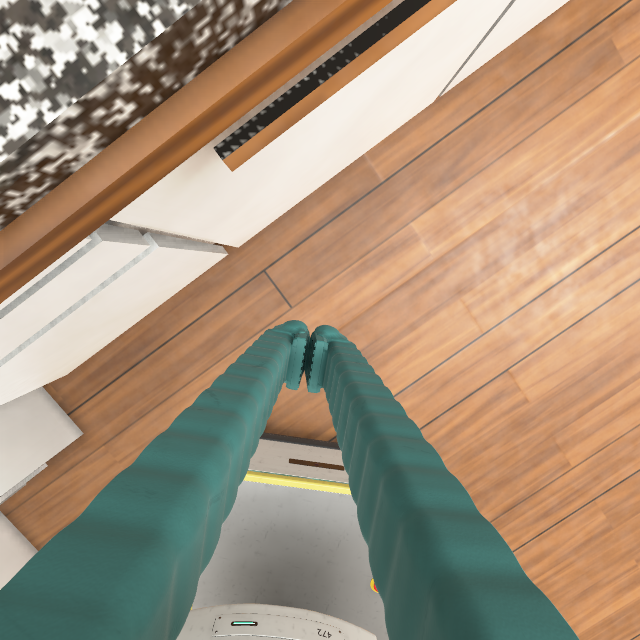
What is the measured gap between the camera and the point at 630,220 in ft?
3.558

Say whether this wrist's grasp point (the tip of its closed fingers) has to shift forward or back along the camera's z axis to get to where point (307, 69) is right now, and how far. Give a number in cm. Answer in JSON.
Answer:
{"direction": "forward", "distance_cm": 5.2}

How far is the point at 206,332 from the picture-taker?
1099 mm

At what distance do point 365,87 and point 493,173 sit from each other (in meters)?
0.690

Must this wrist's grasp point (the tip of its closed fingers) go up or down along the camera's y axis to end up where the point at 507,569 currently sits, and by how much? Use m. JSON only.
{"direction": "down", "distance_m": 0.024}

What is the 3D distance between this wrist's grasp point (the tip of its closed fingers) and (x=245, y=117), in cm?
23.0

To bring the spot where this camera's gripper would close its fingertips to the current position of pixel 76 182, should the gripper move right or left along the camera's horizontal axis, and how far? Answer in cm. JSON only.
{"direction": "left", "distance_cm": 11.5}

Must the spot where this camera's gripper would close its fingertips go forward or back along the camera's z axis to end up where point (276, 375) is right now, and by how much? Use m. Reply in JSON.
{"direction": "back", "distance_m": 0.102}

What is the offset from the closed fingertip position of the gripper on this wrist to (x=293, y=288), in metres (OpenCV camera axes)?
(-0.065, -0.116, 0.786)

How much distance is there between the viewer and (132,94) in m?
0.174

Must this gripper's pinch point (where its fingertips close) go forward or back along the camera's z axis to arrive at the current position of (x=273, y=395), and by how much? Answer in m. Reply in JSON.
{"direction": "back", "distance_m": 0.101}

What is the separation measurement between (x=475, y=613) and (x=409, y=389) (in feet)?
3.644

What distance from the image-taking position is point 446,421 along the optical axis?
115.8 cm

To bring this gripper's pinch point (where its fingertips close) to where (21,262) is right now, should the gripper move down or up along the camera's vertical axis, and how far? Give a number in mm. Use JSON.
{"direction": "up", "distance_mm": 58}

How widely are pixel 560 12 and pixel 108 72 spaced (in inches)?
51.40

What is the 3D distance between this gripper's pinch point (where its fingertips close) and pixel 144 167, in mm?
167

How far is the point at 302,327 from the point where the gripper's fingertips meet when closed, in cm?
2.4

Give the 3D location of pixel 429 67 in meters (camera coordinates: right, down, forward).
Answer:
(0.181, -0.418, 0.640)

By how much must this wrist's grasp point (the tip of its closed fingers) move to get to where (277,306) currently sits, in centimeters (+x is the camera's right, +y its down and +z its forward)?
(-11.0, -6.5, 79.2)

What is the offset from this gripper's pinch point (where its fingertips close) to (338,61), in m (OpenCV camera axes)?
(0.024, -0.230, 0.003)
